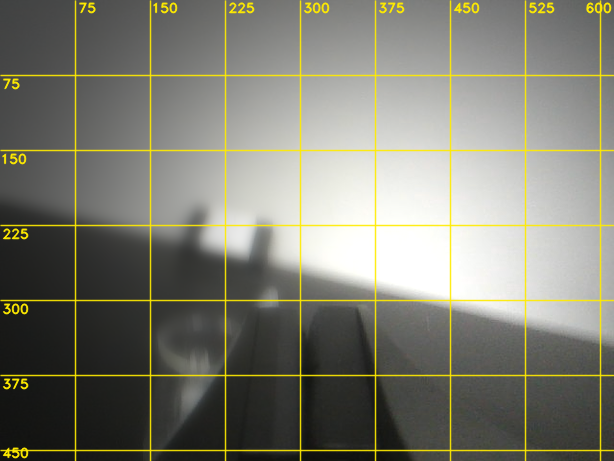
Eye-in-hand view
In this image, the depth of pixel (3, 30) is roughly 0.79 m.
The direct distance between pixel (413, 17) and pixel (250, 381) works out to 0.83 m.
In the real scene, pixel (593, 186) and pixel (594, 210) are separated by 0.05 m, point to point.
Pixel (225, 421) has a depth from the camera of 0.08 m.
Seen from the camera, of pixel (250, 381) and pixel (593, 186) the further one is pixel (593, 186).
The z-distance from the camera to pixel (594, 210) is 0.88 m.
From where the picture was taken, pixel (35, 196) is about 0.86 m away.
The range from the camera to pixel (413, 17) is 0.81 m.
